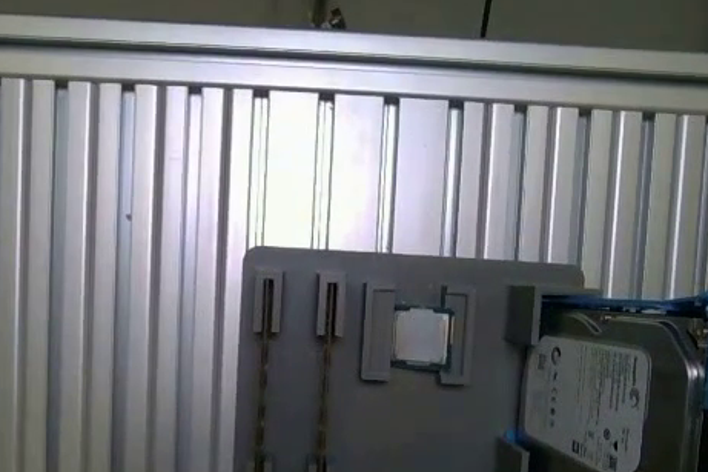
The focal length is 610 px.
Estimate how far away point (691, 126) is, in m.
0.371
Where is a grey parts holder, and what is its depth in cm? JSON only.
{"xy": [406, 428], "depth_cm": 37.0}
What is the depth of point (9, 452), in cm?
37.4
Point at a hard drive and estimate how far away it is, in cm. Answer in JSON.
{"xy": [631, 382], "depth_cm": 25.8}
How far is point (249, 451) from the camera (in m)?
0.366
